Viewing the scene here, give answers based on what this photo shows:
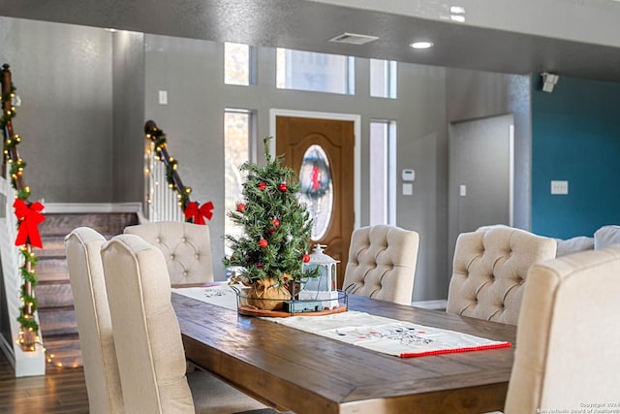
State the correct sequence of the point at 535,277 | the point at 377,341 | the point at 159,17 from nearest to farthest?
1. the point at 535,277
2. the point at 377,341
3. the point at 159,17

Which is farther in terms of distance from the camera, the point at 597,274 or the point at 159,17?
the point at 159,17

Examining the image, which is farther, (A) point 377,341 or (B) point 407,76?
(B) point 407,76

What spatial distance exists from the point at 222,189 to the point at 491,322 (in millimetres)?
4697

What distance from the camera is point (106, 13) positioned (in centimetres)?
448

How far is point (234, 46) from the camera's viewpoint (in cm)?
719

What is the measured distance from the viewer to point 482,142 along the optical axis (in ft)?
26.6

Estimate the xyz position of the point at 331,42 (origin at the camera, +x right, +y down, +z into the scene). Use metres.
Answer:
(0.16, -1.18, 5.26)

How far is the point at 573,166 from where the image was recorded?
702 centimetres

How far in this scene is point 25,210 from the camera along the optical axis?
5.11 meters

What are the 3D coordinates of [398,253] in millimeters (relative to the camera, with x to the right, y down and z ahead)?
(419, 220, 3479)

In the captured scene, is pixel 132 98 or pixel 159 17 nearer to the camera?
pixel 159 17

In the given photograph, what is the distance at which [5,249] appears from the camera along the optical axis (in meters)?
5.73

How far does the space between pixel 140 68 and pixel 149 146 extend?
0.86m

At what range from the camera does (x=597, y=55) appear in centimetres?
589

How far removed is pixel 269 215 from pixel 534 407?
1529 mm

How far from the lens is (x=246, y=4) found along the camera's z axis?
4305 millimetres

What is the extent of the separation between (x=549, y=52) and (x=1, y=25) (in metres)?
5.73

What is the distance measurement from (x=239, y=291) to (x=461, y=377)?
137cm

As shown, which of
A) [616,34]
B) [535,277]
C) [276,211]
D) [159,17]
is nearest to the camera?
[535,277]

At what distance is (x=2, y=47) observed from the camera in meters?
8.05

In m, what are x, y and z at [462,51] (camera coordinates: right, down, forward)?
(1.16, -1.18, 5.62)

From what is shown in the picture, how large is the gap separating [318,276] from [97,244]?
811 millimetres
